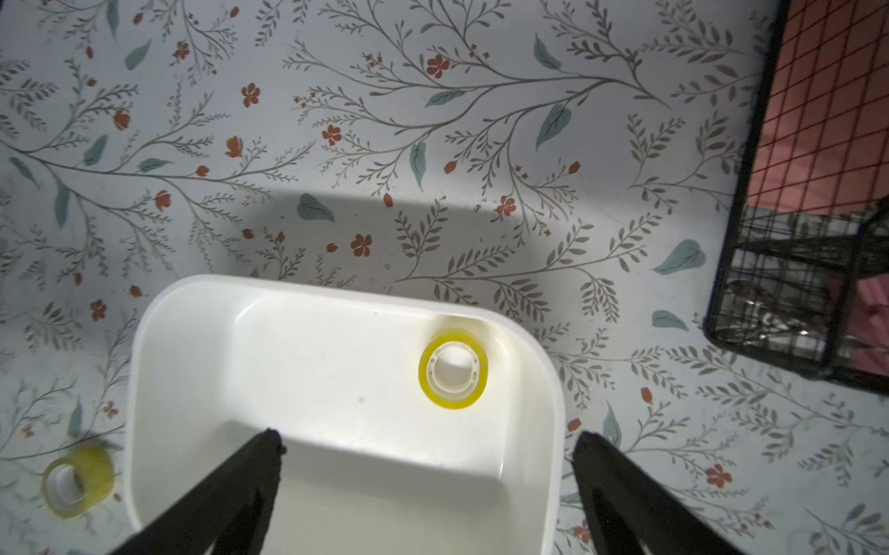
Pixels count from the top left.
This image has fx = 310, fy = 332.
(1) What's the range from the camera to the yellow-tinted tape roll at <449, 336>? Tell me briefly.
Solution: About 205 millimetres from the camera.
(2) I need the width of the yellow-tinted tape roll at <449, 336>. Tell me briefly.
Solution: Looks like 45 millimetres.
